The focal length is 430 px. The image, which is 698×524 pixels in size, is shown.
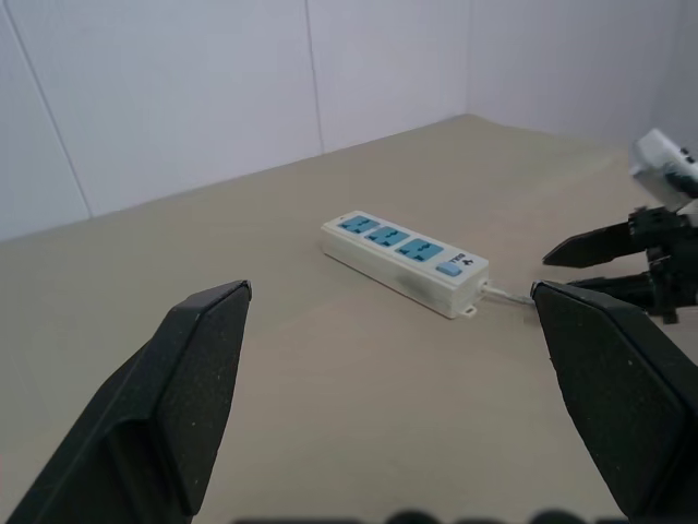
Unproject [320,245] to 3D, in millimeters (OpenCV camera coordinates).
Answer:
(-31, -19, 480)

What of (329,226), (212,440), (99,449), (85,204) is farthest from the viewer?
(85,204)

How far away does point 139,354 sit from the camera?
0.068 metres

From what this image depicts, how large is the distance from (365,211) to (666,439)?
19.37 inches

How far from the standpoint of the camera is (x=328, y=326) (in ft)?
1.167

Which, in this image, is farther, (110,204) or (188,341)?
(110,204)

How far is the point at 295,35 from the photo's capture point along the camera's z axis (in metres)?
0.663

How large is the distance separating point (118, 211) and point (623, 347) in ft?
2.114

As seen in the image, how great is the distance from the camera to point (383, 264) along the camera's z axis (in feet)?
1.285

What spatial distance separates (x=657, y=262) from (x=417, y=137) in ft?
1.960

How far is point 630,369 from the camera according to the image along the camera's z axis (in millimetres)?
69

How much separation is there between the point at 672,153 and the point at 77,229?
649 mm

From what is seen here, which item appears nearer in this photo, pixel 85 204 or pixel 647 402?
pixel 647 402

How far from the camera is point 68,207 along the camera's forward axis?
55.7cm

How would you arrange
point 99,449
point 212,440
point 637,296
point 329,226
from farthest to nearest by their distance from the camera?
1. point 329,226
2. point 637,296
3. point 212,440
4. point 99,449

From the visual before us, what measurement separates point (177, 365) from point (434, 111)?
35.41 inches

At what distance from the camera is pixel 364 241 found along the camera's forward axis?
1.345ft

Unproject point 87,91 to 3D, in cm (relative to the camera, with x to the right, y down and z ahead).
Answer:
(-31.9, -20.9, 52.5)

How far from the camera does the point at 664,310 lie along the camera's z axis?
0.934ft

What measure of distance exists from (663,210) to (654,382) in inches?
11.41

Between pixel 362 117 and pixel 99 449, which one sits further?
pixel 362 117

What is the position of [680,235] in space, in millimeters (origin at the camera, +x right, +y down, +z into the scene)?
(217, -18, 280)

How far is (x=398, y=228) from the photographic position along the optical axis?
42.8cm
